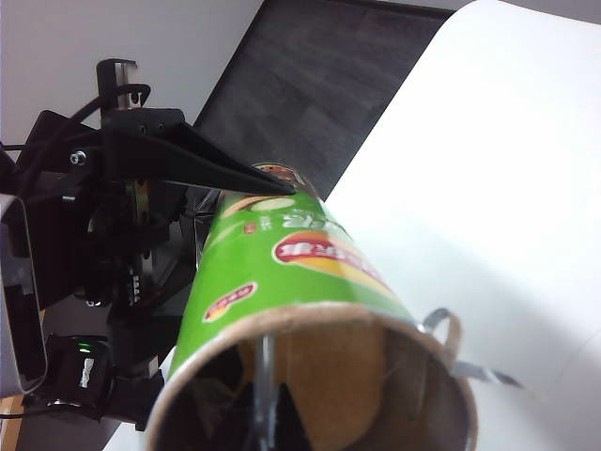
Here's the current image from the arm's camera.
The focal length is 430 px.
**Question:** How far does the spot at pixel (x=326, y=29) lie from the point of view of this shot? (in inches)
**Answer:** In camera coordinates, the spot at pixel (x=326, y=29) has a depth of 97 inches.

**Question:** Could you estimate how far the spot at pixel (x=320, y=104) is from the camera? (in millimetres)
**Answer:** The spot at pixel (x=320, y=104) appears at a camera distance of 2186 millimetres.

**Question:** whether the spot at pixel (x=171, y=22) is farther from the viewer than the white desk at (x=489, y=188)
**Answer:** Yes

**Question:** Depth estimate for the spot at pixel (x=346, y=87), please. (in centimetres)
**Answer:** The distance between the lens and the spot at pixel (x=346, y=87) is 206 centimetres.

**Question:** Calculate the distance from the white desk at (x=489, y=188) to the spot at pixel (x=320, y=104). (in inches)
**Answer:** A straight line from the white desk at (x=489, y=188) to the spot at pixel (x=320, y=104) would be 74 inches long.

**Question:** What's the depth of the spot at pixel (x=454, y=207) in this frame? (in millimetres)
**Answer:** From where the picture was taken, the spot at pixel (x=454, y=207) is about 422 millimetres away.

